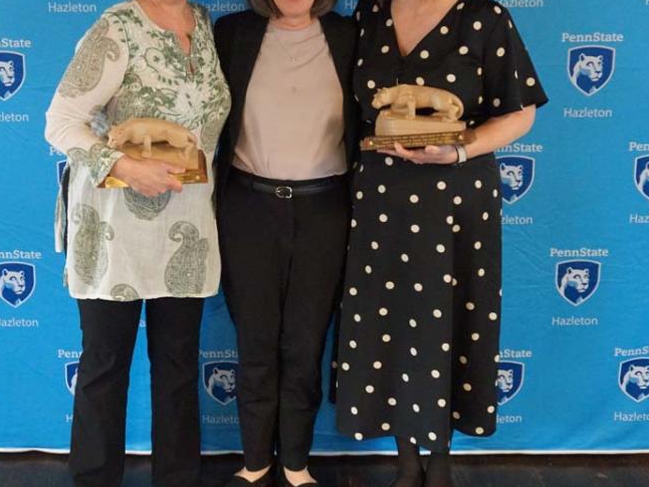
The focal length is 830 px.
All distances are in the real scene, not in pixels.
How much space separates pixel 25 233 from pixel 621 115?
1.85 meters

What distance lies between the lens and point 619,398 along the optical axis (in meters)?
2.74

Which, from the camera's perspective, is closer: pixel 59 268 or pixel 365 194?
pixel 365 194

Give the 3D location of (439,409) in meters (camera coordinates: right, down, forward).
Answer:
(0.31, 0.44, 2.25)

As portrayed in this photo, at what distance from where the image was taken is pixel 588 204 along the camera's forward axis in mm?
2573

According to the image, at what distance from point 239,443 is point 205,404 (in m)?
0.17

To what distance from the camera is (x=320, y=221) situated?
2199mm

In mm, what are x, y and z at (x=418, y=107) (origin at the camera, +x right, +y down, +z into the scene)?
(231, -334, 2030)

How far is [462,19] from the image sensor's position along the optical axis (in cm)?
204

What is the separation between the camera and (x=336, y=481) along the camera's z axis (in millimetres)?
2620

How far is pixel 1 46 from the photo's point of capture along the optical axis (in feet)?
7.86

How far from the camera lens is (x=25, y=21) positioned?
2376mm

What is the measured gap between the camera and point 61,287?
2.59 metres

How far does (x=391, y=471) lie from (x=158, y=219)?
1.18 m

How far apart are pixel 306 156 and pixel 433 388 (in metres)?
0.70

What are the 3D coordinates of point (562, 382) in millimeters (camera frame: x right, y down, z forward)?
(765, 444, 2727)

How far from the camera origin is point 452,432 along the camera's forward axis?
2.51 m

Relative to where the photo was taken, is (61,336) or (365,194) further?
(61,336)

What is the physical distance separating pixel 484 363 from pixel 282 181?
73cm

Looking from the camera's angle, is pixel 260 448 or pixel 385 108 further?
pixel 260 448

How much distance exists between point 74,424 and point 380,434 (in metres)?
0.83
